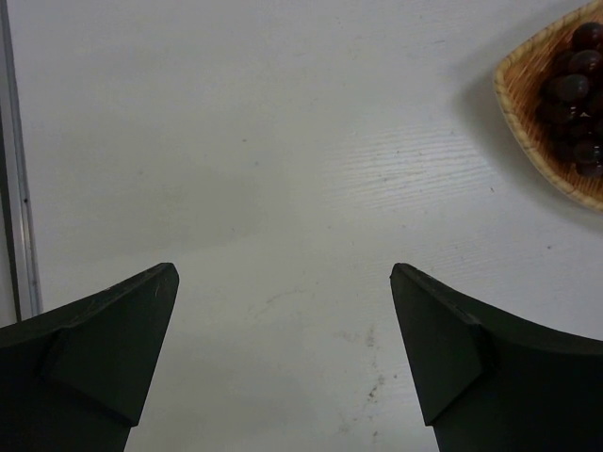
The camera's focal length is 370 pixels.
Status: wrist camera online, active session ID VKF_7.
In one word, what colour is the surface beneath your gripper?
White
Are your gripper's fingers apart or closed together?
Apart
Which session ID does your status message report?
The active session ID is VKF_7.
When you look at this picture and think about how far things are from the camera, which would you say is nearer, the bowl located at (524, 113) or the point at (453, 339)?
the point at (453, 339)
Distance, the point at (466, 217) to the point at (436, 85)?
12.7 centimetres
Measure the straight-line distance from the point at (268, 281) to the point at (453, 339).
24.4 centimetres
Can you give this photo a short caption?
Basket of dark grapes near gripper
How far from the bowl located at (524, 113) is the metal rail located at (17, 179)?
46.0 centimetres
